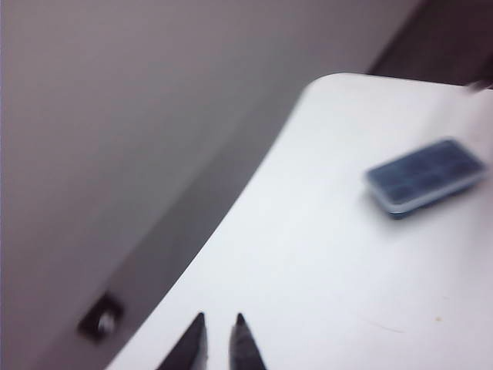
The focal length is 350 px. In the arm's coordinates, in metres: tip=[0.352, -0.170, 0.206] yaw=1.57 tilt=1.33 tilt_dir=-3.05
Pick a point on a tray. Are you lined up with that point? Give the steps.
Tray: at (425, 176)
Going straight down, the gripper lands: below the image
Error right in the image: about 0.129 m
Error up in the image: about 0.243 m
Image right, in the arm's axes = (cos(yaw), sin(yaw)) = (cos(1.57), sin(1.57)) = (0.001, 1.000)
Image up, in the arm's axes = (-sin(yaw), cos(yaw)) = (-1.000, 0.001)
Move = error right * image right + error up * image up = 0.129 * (0.001, 1.000) + 0.243 * (-1.000, 0.001) = (-0.243, 0.129) m
Goal = tip + move = (0.352, -0.170) + (-0.243, 0.129) = (0.109, -0.041) m
Distance to move = sqrt((-0.243)^2 + 0.129^2) = 0.275 m
Lined up (within 0.02 m)? 0.275 >= 0.02, so no
